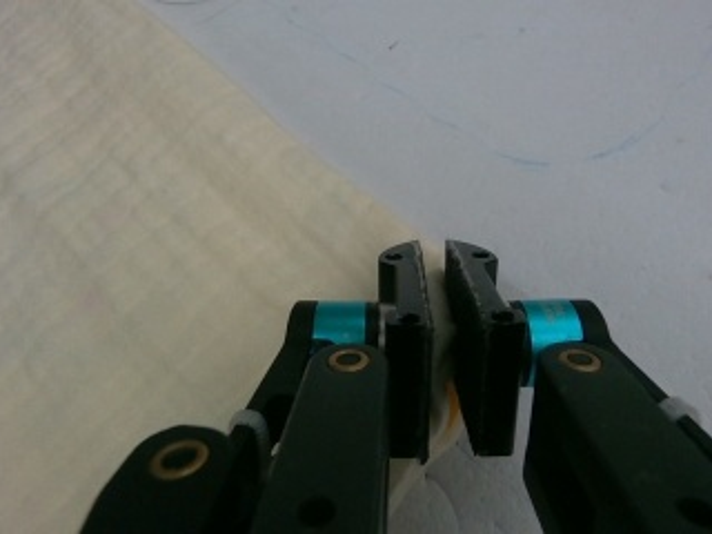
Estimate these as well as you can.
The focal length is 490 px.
farther from viewpoint the surface at x=523, y=305 vs the surface at x=688, y=130 = surface at x=688, y=130
the surface at x=312, y=141 distance to camera (centimeters) = 13.8
the surface at x=423, y=85 camera distance (centimeters) = 14.2
the surface at x=223, y=121 depth from viewpoint (centimeters) = 14.4
distance camera to the surface at x=254, y=134 (centimeters) = 14.0
the surface at x=439, y=443 camera range (centimeters) = 9.1
